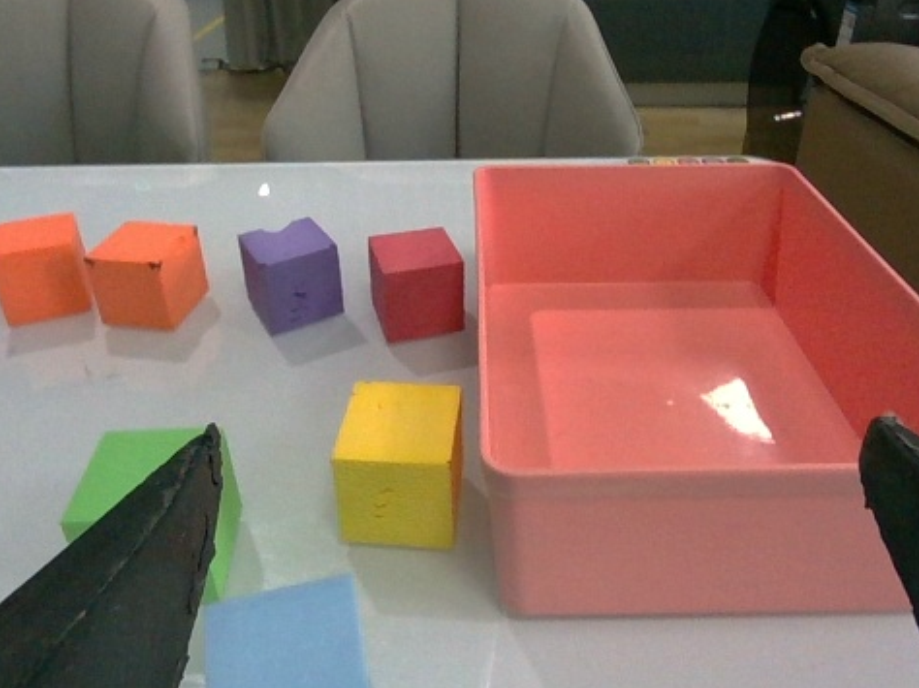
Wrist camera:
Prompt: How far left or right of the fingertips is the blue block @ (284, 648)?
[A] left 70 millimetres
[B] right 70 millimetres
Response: [A] left 70 millimetres

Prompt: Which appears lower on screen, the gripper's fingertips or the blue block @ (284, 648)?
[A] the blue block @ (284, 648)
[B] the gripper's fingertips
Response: [A] the blue block @ (284, 648)

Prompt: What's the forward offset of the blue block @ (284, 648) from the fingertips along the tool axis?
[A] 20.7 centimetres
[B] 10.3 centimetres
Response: [B] 10.3 centimetres

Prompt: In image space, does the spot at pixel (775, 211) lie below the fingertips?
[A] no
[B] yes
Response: [A] no

